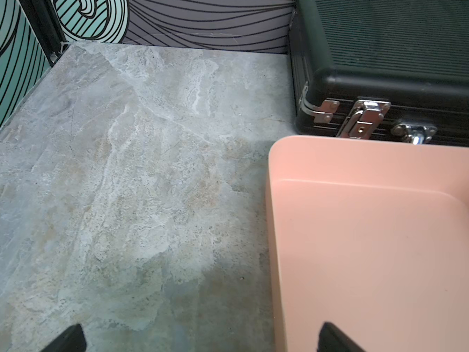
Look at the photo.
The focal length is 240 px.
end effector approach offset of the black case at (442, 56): 18 cm.
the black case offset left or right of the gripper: 22 cm to the right.
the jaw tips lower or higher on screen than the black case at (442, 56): Lower.
